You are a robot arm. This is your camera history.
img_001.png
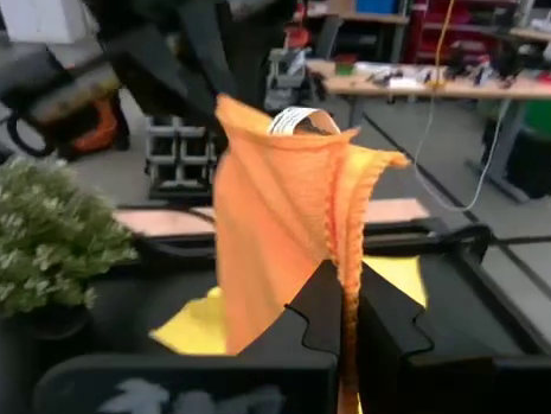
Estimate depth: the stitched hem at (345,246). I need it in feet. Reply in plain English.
Somewhere near 0.3 feet.

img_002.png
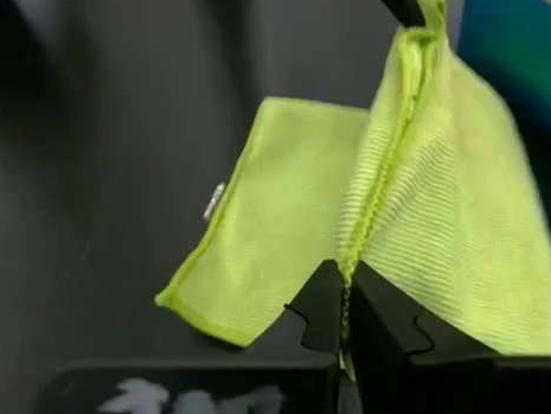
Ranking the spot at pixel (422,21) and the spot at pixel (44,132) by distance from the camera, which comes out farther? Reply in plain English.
The spot at pixel (44,132) lies farther out.

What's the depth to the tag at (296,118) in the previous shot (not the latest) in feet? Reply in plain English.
The tag at (296,118) in the previous shot (not the latest) sits about 0.4 feet away.

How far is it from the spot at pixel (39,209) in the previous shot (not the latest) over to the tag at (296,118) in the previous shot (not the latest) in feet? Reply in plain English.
About 1.2 feet.

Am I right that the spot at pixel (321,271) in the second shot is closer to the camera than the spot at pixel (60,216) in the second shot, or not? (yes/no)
Yes

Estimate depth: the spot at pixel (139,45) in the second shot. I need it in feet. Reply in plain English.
Approximately 1.0 feet.

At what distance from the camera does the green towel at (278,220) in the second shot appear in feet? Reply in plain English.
Around 0.6 feet.

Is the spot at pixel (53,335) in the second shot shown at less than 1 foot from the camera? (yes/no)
Yes

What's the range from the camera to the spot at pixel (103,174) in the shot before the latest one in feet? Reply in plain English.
I'd say 9.4 feet.

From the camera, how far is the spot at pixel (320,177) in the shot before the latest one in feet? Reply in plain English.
Roughly 0.4 feet from the viewpoint.

